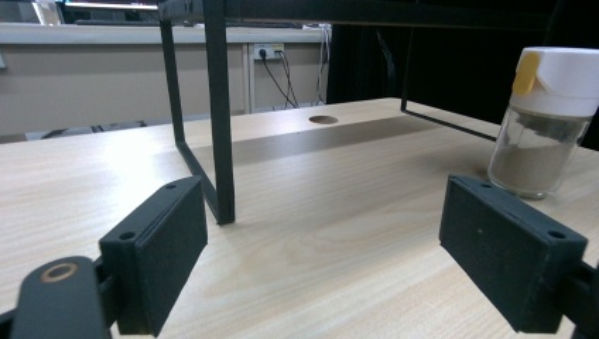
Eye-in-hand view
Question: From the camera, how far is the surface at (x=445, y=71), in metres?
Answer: 1.048 m

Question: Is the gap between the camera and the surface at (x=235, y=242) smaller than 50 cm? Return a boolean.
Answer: True

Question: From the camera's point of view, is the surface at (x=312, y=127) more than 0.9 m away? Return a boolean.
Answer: False

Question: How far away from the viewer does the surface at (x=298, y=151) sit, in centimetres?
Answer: 46.5 cm

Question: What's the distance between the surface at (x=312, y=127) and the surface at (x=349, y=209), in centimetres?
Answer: 28.3 cm

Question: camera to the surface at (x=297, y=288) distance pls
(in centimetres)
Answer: 22.2 cm

